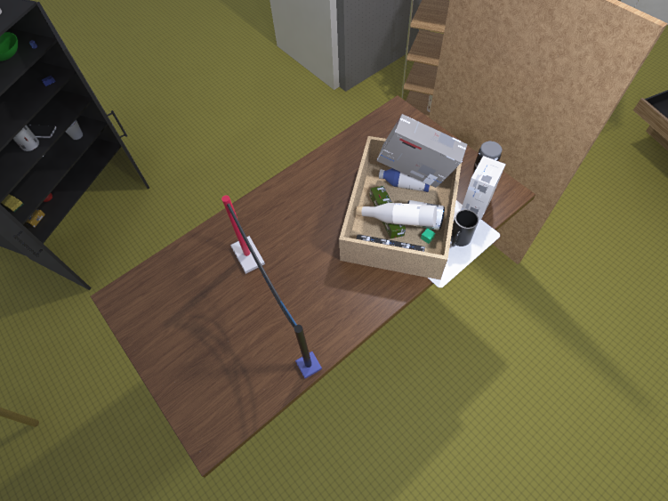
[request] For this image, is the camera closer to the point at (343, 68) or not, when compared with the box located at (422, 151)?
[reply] no
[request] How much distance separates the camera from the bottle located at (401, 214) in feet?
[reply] 4.4
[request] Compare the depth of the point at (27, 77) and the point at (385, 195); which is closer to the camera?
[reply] point at (385, 195)
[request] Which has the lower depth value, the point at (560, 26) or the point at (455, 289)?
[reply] point at (560, 26)
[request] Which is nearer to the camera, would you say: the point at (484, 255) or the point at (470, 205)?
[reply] point at (470, 205)
